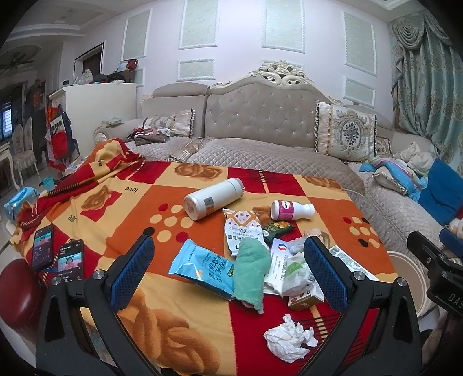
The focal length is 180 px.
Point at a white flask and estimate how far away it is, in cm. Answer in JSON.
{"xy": [205, 201], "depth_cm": 40.1}
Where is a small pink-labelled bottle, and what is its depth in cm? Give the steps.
Position in the image: (282, 210)
Endpoints: (292, 201), (292, 220)
Apparent size = 220 - 201 = 19 px
Actual size: about 4.5 cm
Depth = focal length * actual size / apparent size = 180 * 4.5 / 19 = 42.6 cm
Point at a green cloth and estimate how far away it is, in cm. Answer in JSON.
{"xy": [253, 263], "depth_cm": 25.7}
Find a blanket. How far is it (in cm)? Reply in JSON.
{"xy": [187, 329], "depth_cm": 18.6}
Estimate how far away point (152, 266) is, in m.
0.283
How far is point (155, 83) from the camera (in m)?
1.836
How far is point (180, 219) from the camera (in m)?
0.415
